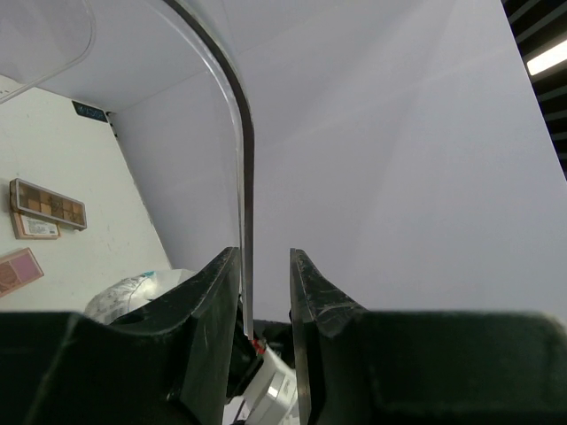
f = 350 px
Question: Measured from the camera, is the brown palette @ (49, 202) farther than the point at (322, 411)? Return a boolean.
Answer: true

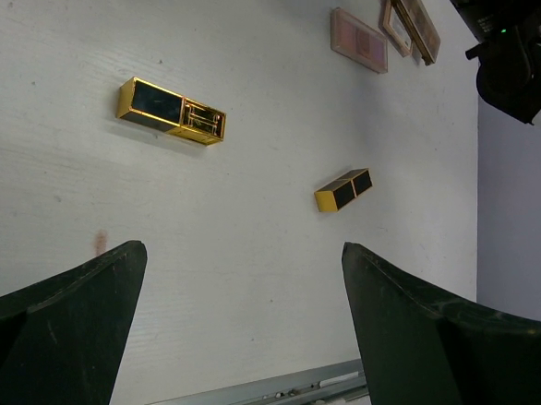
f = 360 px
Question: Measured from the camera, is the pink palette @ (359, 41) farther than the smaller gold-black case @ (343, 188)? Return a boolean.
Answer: true

